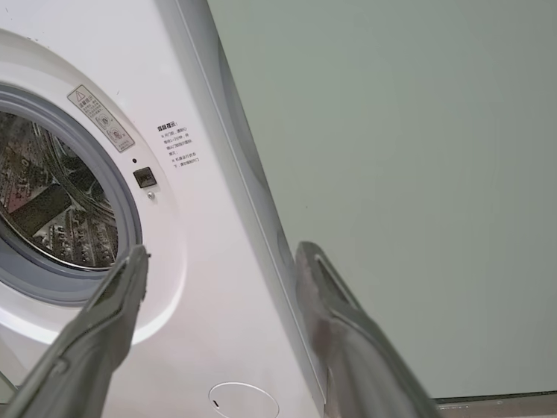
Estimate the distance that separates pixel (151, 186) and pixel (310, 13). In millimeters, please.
247 millimeters

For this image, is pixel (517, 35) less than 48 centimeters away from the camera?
Yes

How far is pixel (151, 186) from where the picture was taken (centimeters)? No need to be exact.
41 centimeters

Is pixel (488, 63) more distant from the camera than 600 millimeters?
No

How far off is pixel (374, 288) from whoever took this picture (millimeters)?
445 millimeters

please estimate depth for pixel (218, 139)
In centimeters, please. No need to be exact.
37 centimeters

